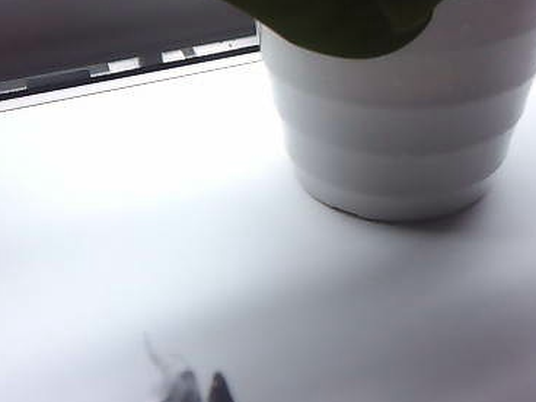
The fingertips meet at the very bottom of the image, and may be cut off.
**Are the gripper and the pot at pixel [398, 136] aligned to within 5 cm?
[1] Yes
[2] No**
[2] No

**What's the forward offset of the pot from the fingertips along the tool axis?
[1] 9.2 cm
[2] 4.2 cm
[3] 42.5 cm
[4] 19.7 cm**
[4] 19.7 cm

